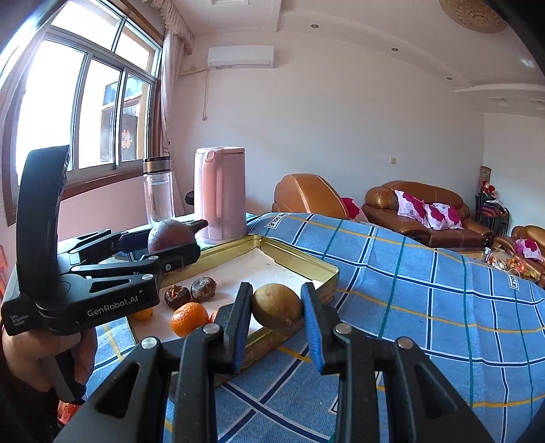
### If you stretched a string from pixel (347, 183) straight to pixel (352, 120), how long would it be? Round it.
roughly 85 cm

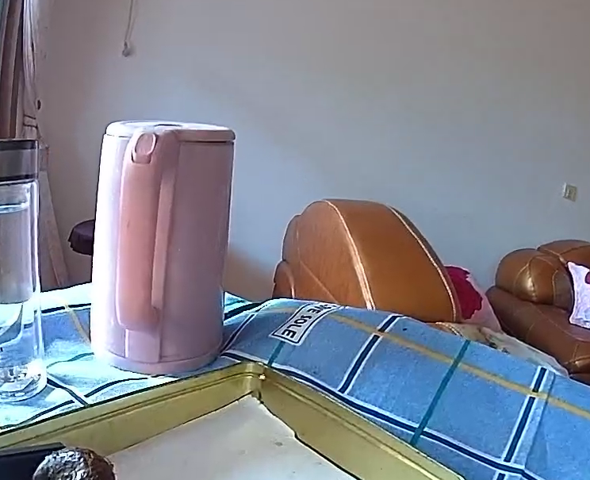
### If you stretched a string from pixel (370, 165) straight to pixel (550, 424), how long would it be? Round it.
roughly 225 cm

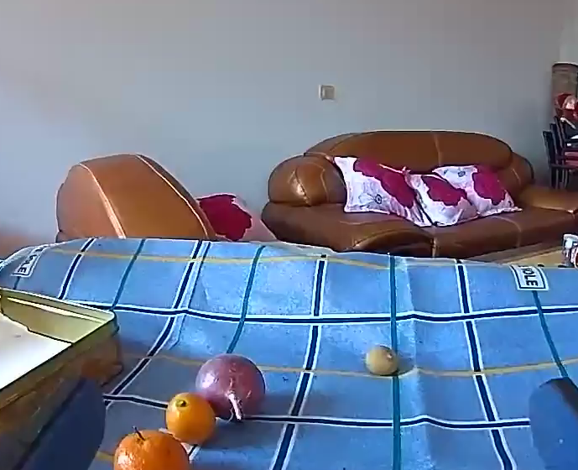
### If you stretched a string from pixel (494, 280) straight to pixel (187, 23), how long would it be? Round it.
roughly 256 cm

